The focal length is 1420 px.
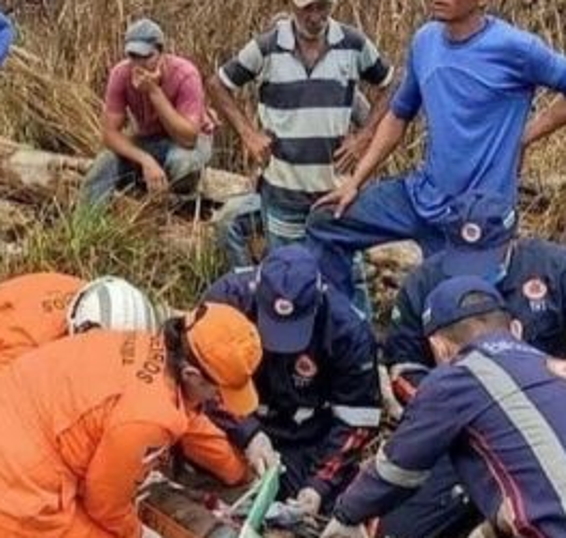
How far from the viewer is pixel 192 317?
393 centimetres

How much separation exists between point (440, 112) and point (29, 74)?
3.69 metres

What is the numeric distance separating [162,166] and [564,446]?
12.1 feet

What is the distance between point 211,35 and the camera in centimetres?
770

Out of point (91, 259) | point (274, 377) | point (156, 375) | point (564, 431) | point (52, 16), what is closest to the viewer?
point (564, 431)

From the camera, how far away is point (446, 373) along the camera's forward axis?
3.28m

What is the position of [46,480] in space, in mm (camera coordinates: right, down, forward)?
(-632, 566, 3766)

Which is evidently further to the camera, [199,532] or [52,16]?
[52,16]

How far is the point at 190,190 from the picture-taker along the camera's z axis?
264 inches

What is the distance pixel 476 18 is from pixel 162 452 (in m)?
2.05

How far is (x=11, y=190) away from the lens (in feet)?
24.5

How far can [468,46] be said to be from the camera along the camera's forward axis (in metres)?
4.94

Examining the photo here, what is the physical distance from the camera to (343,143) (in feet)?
18.2

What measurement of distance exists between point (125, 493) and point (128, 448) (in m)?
0.16

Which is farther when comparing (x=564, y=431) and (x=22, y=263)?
(x=22, y=263)

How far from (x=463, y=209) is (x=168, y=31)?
11.4 feet

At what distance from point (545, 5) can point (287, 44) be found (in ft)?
7.54

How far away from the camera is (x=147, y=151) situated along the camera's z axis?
258 inches

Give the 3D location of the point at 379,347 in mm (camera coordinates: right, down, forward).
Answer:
(336, 274, 4964)

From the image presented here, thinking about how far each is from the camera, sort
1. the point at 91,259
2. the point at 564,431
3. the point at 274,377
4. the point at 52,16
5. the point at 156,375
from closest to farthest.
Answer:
the point at 564,431
the point at 156,375
the point at 274,377
the point at 91,259
the point at 52,16

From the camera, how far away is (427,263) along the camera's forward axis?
472cm

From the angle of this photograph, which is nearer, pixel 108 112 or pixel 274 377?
pixel 274 377

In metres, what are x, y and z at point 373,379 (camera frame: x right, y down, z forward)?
(0.29, 0.35, 4.52)
